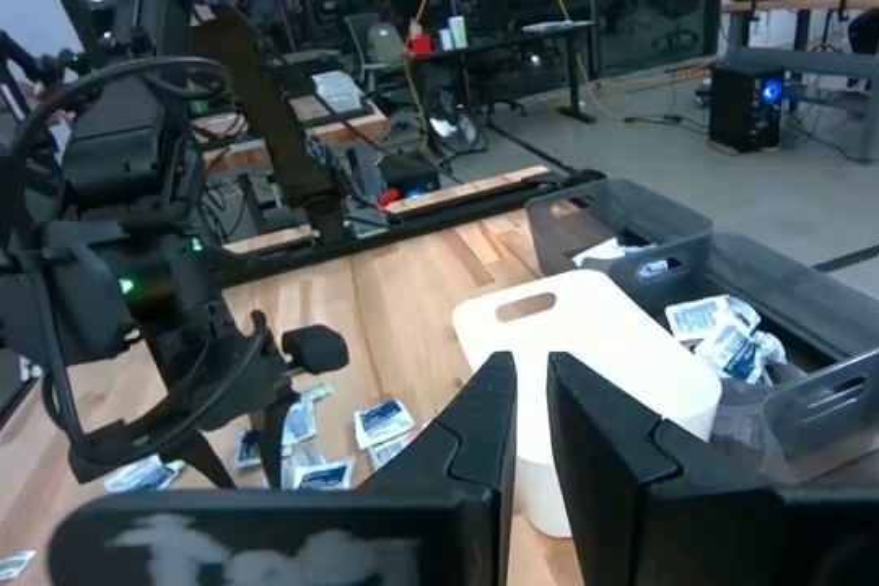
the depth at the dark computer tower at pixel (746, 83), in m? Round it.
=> 2.99 m
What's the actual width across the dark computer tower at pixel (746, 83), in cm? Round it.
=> 41 cm
